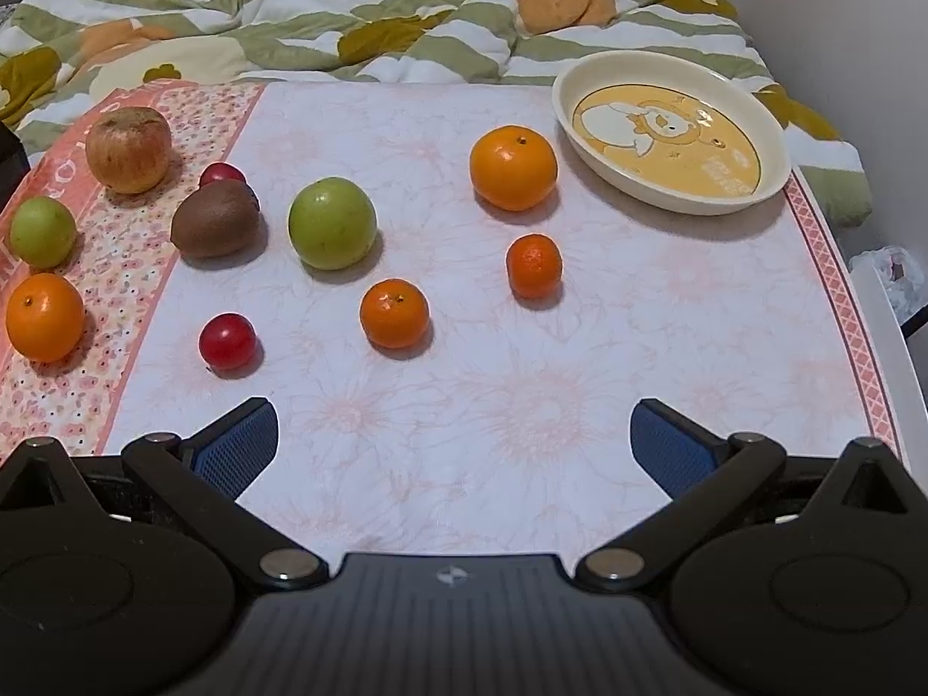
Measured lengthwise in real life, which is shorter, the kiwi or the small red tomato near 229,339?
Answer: the small red tomato
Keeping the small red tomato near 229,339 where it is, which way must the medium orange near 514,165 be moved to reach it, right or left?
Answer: left
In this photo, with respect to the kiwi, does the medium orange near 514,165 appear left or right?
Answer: right
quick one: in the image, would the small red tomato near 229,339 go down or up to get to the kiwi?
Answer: up
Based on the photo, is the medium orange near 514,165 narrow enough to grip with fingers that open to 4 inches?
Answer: yes
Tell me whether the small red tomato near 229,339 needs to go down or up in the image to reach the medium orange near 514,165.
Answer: up
